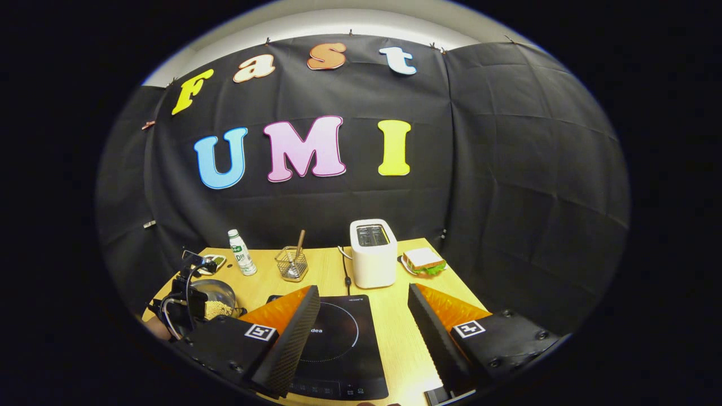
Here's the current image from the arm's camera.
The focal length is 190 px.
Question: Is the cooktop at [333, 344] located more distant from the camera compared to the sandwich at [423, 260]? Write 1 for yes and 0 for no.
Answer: 0

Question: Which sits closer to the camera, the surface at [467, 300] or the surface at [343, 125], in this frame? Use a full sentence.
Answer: For the surface at [467, 300] versus the surface at [343, 125], closer to the camera is the surface at [467, 300].

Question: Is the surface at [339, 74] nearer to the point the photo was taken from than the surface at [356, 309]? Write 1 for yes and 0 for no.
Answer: 0

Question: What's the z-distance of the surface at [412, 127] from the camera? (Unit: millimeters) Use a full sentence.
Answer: The estimated depth of the surface at [412, 127] from the camera is 840 millimeters.

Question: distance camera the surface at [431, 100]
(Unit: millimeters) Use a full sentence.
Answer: From the lens, the surface at [431, 100] is about 806 millimeters away.

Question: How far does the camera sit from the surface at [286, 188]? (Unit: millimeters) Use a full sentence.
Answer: Seen from the camera, the surface at [286, 188] lies at a depth of 823 millimeters.

